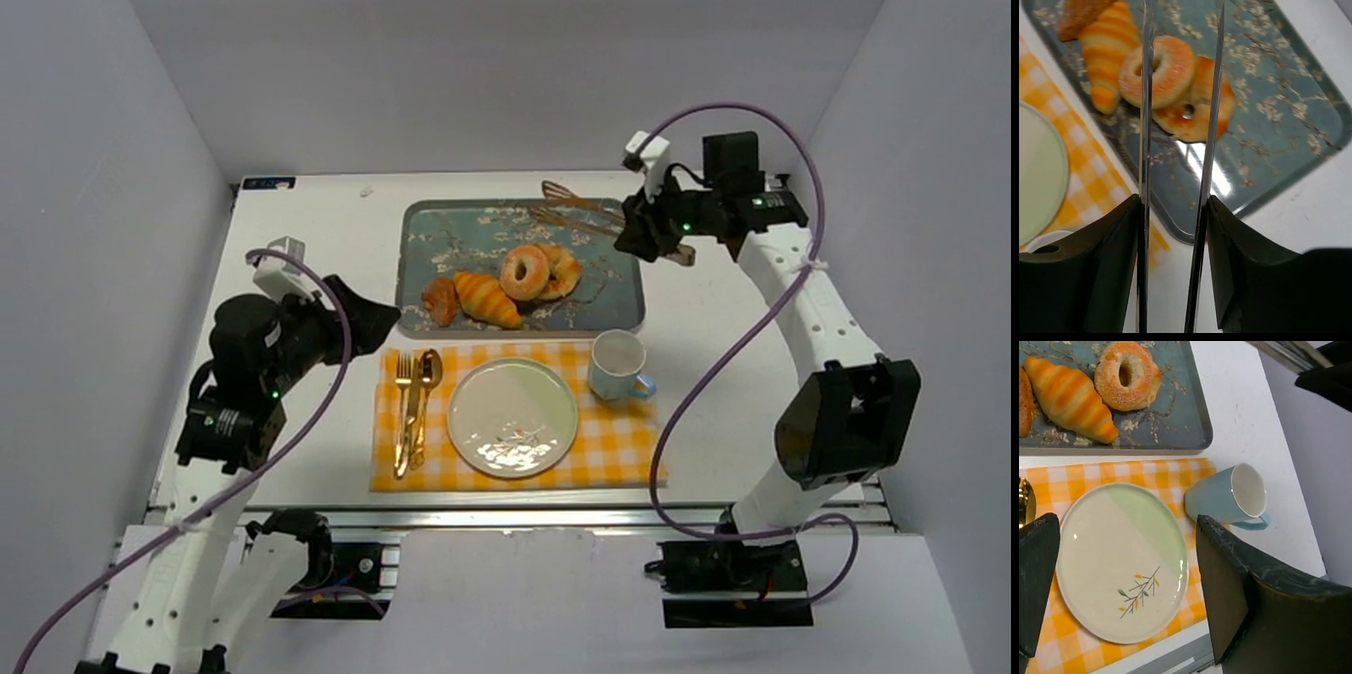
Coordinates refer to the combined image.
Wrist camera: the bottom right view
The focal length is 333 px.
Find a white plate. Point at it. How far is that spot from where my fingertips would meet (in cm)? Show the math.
Where the fingertips would meet: pixel (1126, 522), depth: about 14.9 cm
White plate: pixel (1124, 561), depth: about 44.7 cm
Ahead = object depth - fingertip depth = 44.7 - 14.9 = 29.8 cm
Right of the fingertips: about -1.4 cm
Down from the fingertips: about 8.7 cm
Straight-line distance = sqrt(ahead^2 + right^2 + down^2) = sqrt(29.8^2 + (-1.4)^2 + 8.7^2) = 31.1 cm
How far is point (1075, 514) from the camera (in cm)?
42.5
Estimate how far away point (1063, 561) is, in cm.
39.9
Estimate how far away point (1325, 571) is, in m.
0.771
